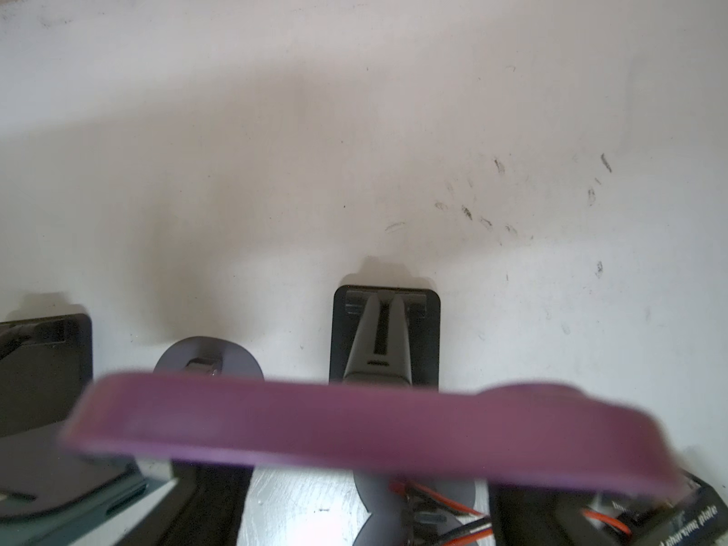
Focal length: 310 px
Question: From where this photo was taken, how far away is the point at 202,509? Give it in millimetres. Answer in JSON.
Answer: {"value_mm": 70}

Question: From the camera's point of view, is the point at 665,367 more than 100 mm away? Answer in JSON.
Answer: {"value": true}

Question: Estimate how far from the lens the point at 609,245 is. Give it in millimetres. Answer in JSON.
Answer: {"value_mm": 200}

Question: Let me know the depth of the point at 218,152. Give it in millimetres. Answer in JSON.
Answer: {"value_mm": 222}

